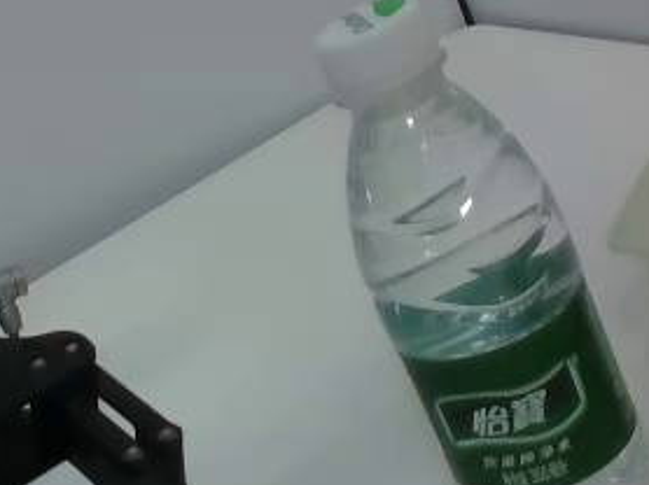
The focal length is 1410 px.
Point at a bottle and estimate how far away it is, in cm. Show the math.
Location: (491, 318)
Endpoints: (382, 318), (570, 240)
Span in the image = sqrt((570 - 382)^2 + (318 - 240)^2) = 204 px
Physical span: about 5.7 cm
Depth = focal length * physical span / span in the image = 1410 * 5.7 / 204 = 39.4 cm
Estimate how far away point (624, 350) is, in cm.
52.3
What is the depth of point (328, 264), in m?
0.704
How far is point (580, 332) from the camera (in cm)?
40.8
